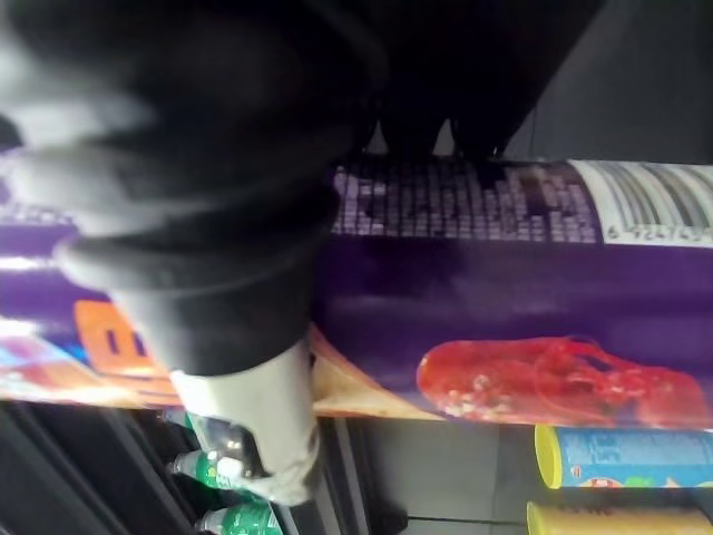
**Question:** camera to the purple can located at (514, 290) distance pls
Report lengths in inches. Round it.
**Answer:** Its depth is about 3in.

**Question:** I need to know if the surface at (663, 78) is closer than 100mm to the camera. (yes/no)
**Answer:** no

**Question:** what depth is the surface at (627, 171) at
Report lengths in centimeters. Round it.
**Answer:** I'd estimate 8cm.

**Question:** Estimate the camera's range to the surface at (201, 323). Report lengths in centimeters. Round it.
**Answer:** Somewhere near 6cm.

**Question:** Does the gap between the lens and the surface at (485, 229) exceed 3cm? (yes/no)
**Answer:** yes

